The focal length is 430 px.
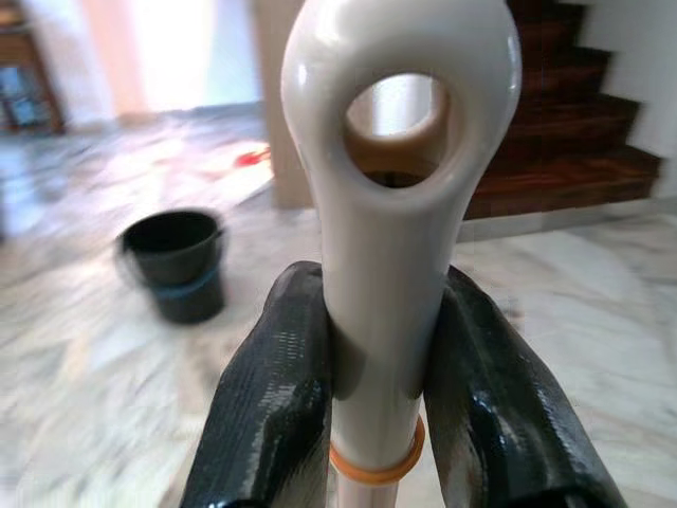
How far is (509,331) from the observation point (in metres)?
0.07

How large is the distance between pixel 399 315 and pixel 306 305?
16mm

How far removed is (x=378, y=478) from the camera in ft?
0.33

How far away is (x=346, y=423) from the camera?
9.0 cm

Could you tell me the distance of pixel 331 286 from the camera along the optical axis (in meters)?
0.07

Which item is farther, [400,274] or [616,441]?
[616,441]

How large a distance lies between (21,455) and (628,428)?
1.32 meters

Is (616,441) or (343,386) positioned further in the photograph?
(616,441)

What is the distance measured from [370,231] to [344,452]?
0.200 feet

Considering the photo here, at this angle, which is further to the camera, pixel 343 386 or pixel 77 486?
pixel 77 486

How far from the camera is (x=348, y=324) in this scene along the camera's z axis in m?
0.07

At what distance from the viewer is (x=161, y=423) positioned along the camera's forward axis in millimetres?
1003

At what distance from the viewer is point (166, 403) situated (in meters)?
1.05

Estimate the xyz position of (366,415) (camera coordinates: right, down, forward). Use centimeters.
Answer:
(0.5, 3.3, 8.7)

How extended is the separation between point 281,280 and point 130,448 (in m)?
1.07

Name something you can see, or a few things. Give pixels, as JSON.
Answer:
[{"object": "broom handle", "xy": [385, 212]}]

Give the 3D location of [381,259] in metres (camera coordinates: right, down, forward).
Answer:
(0.006, 0.001, 0.063)

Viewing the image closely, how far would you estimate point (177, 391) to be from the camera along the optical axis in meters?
1.08
